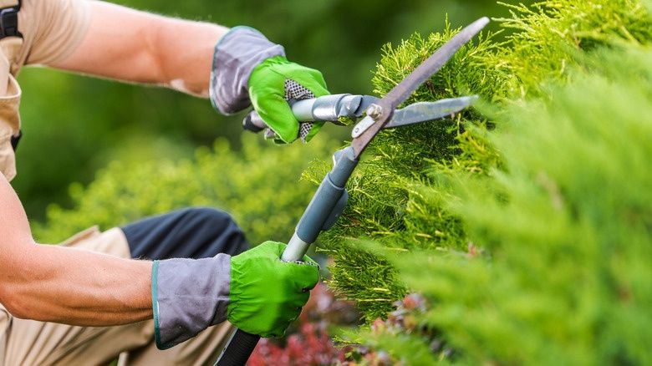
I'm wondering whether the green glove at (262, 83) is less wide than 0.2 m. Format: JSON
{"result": true}
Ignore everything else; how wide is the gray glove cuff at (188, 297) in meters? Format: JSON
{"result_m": 0.13}
